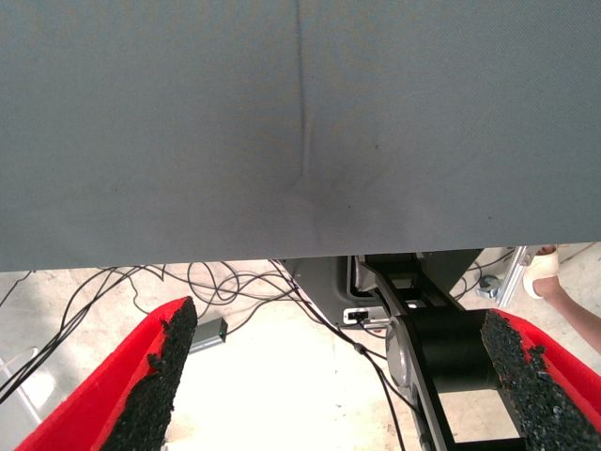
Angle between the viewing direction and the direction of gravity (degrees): 29
